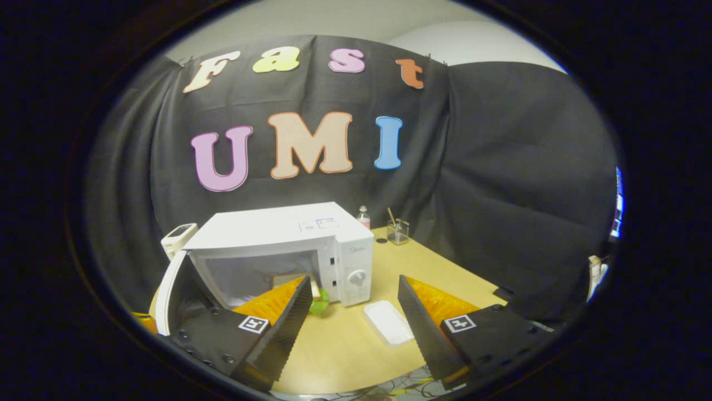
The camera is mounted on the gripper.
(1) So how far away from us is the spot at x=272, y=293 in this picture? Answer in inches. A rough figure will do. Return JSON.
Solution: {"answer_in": 4}
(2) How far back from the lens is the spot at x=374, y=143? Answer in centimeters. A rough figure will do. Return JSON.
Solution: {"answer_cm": 79}
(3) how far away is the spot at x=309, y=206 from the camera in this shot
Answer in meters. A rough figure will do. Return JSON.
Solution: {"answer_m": 0.55}
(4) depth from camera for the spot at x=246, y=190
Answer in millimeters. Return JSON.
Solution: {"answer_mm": 649}
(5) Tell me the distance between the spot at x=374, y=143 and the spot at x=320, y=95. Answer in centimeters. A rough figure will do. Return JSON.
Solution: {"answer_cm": 37}
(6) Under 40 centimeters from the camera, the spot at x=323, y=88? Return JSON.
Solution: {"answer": false}
